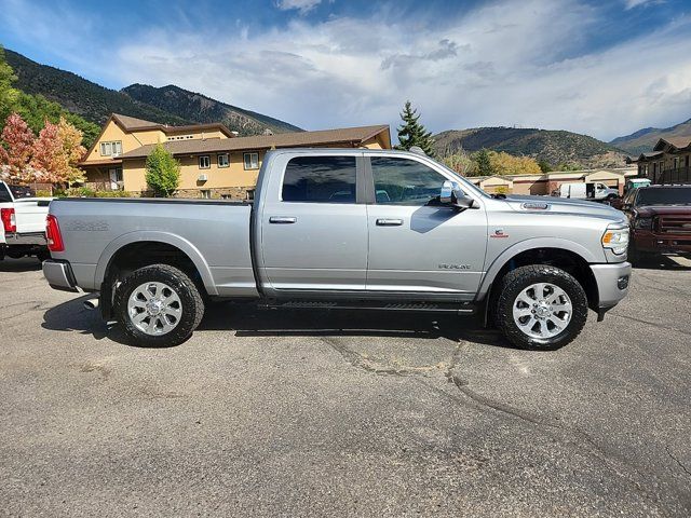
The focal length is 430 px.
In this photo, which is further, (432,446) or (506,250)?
(506,250)

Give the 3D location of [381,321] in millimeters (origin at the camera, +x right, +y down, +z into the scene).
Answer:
(439, 753, 5215)

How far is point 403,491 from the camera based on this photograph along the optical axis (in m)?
2.31

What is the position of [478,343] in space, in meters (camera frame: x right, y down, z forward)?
(1.39, 0.88, 4.47)

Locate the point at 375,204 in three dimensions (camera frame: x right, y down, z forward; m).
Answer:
(0.29, -0.54, 4.26)

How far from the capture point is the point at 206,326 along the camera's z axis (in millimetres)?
5141

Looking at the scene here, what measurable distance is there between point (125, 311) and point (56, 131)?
4541 cm

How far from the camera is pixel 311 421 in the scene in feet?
9.85

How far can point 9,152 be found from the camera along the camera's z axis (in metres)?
37.5

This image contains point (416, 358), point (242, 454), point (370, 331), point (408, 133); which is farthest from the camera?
point (408, 133)

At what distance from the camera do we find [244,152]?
123 feet

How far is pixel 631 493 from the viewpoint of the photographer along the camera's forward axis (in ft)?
7.48

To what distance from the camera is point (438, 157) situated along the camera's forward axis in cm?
5916

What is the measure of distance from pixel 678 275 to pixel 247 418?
8.80 m

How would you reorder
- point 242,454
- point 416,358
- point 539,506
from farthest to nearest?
point 416,358, point 242,454, point 539,506

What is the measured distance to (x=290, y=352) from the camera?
14.0 feet

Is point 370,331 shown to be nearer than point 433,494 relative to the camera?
No

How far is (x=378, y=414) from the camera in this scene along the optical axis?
308cm

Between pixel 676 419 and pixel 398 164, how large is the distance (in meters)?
3.06

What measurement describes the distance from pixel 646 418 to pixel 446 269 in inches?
75.8

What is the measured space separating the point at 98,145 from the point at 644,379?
179ft

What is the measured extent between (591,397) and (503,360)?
0.83 metres

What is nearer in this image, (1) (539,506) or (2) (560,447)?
(1) (539,506)
